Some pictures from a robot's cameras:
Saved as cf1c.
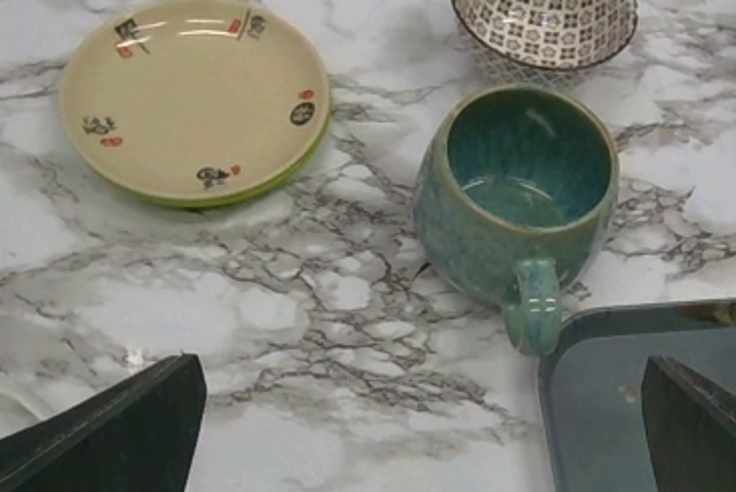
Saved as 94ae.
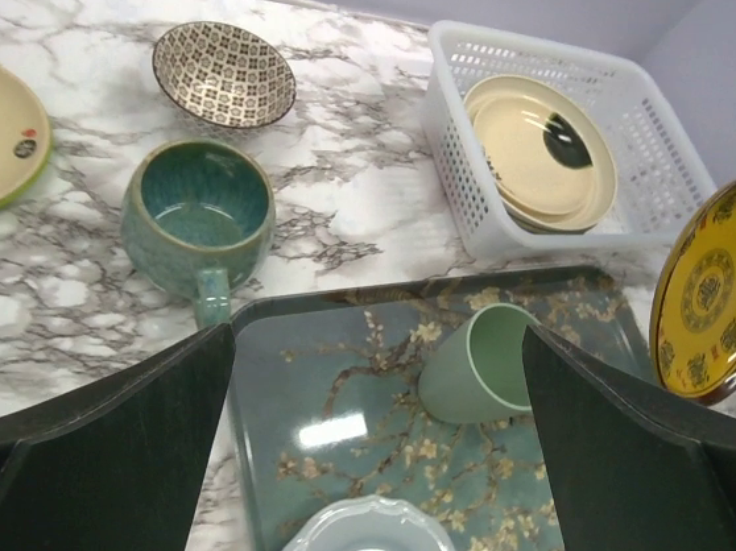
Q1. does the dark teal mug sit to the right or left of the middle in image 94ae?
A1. left

